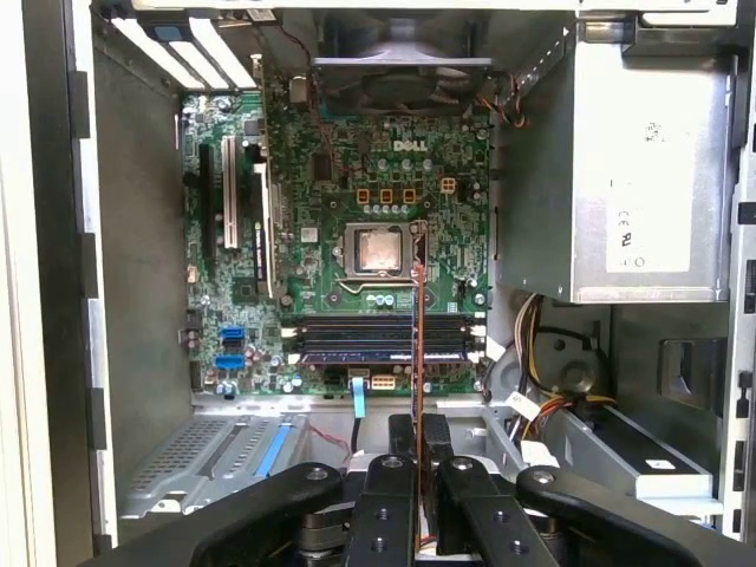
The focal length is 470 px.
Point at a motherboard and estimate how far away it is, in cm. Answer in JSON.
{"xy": [315, 209], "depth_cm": 37.5}
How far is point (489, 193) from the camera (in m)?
0.38
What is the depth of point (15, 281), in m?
0.39
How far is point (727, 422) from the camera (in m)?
0.23
